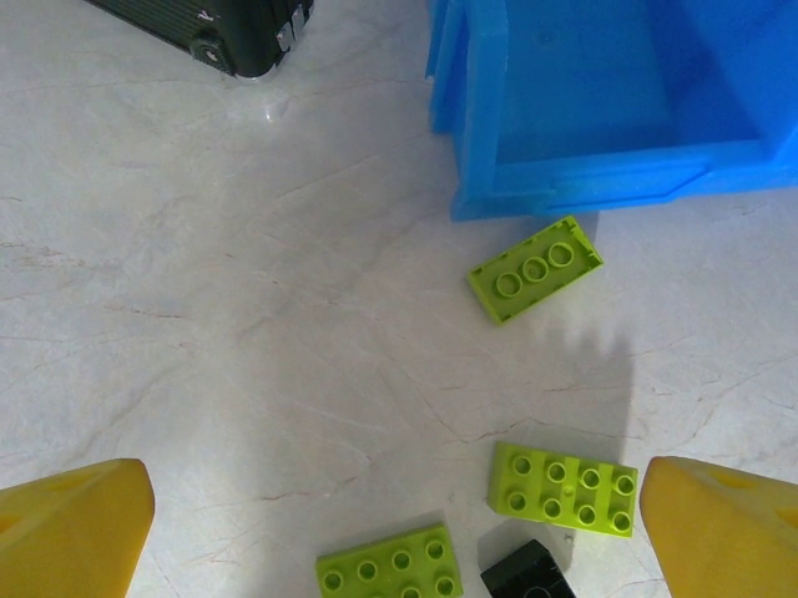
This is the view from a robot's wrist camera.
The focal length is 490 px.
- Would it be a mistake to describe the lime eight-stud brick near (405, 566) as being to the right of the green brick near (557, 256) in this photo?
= yes
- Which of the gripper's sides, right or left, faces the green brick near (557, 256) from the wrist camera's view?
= right
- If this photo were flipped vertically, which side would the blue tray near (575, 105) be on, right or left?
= right
